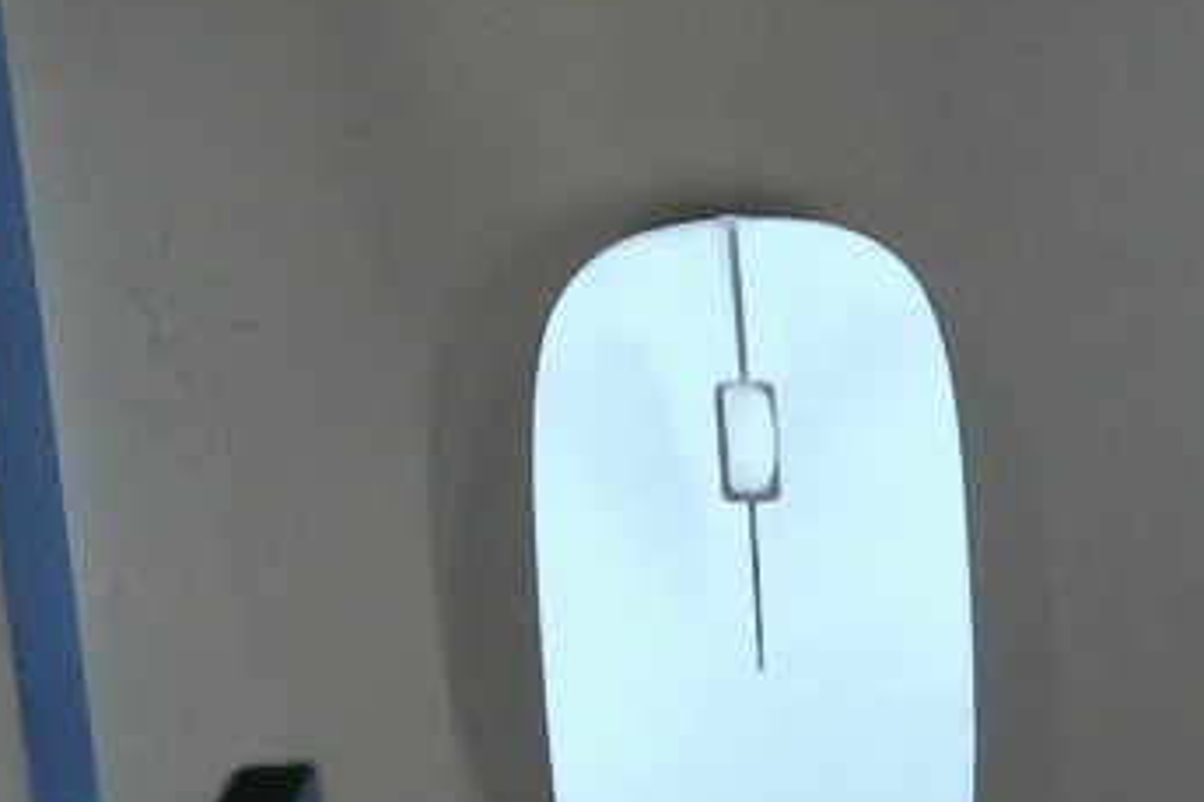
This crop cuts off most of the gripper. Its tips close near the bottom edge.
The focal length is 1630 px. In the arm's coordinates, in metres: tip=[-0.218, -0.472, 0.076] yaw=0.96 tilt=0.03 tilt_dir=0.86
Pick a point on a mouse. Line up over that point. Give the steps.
Mouse: at (743, 411)
Where the gripper would land: (763, 595)
Offset right in the image: about -0.002 m
Offset up in the image: about 0.024 m
Image right, in the arm's axes = (cos(yaw), sin(yaw)) = (cos(0.96), sin(0.96)) = (0.574, 0.819)
Image up, in the arm's axes = (-sin(yaw), cos(yaw)) = (-0.819, 0.574)
Move = offset right * image right + offset up * image up = -0.002 * (0.574, 0.819) + 0.024 * (-0.819, 0.574) = (-0.021, 0.012) m
New position = tip + move = (-0.218, -0.472) + (-0.021, 0.012) = (-0.239, -0.460) m
Distance to move = sqrt((-0.021)^2 + 0.012^2) = 0.024 m
Already lined up (within 0.02 m)? 0.024 >= 0.02, so no
